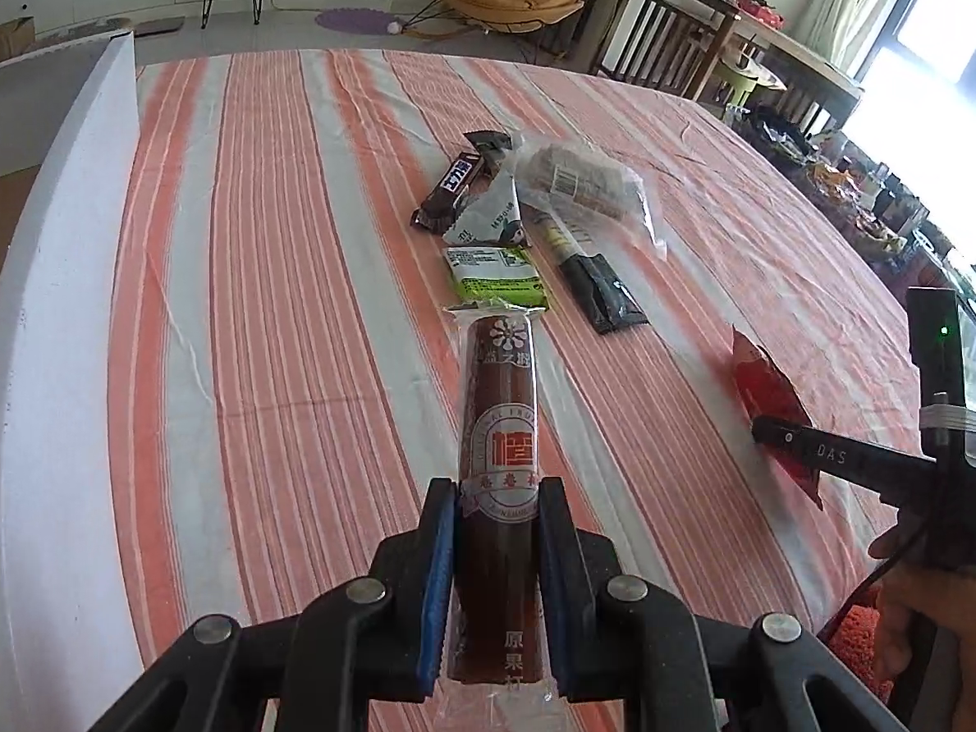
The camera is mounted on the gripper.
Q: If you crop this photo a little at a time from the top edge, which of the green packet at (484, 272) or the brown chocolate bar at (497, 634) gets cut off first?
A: the green packet
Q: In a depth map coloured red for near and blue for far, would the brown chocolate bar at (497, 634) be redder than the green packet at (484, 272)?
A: yes
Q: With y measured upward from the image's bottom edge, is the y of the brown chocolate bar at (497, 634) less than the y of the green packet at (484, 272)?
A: yes
